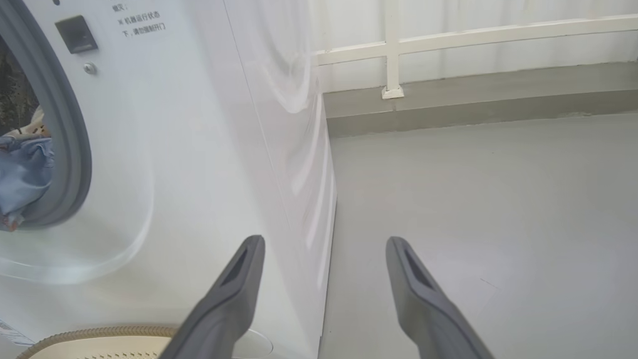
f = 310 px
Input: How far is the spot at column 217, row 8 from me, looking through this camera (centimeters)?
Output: The spot at column 217, row 8 sits about 22.5 centimeters away.
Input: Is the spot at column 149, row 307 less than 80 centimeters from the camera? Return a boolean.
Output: True
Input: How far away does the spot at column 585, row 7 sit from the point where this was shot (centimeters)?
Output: Maybe 100.3 centimeters.
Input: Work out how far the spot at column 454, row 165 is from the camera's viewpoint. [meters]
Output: 0.876 meters or so.
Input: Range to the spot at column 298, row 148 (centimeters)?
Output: Looks like 42.6 centimeters.
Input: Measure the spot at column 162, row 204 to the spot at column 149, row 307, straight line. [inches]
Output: It comes to 7.8 inches.
